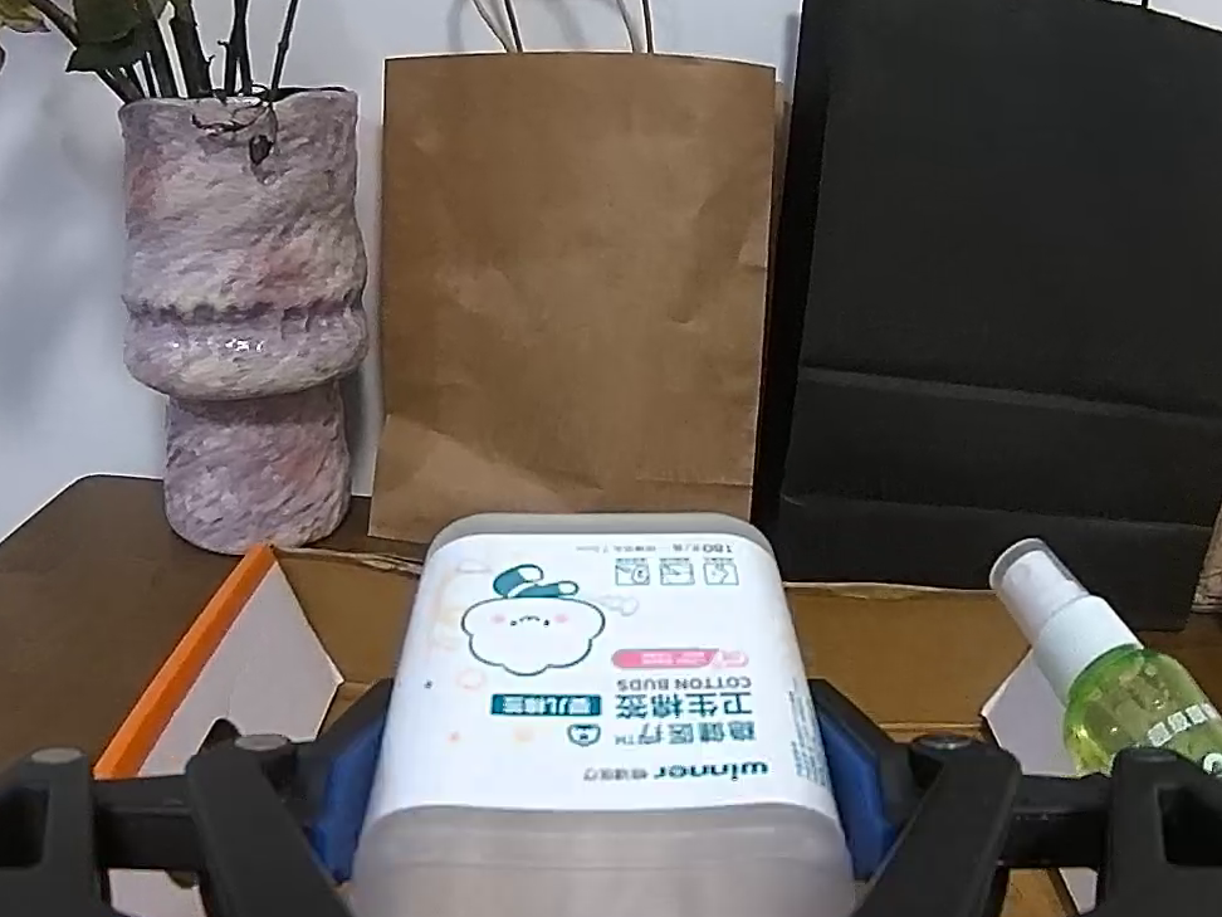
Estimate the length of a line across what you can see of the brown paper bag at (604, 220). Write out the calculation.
Actual size ≈ 20.6 cm
Edges: (383, 213), (767, 226)
Apparent size = √((767 - 383)² + (226 - 213)²) = 384 px
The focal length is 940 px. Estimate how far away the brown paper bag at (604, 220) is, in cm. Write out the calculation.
Depth = focal length · actual size / apparent size = 940 · 20.6 / 384 = 50.4 cm
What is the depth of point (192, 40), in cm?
39.2
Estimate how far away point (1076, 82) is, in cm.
38.0
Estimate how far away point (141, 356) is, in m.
0.436
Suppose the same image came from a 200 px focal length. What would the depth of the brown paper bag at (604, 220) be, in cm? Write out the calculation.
Depth = focal length · actual size / apparent size = 200 · 20.6 / 384 = 10.7 cm
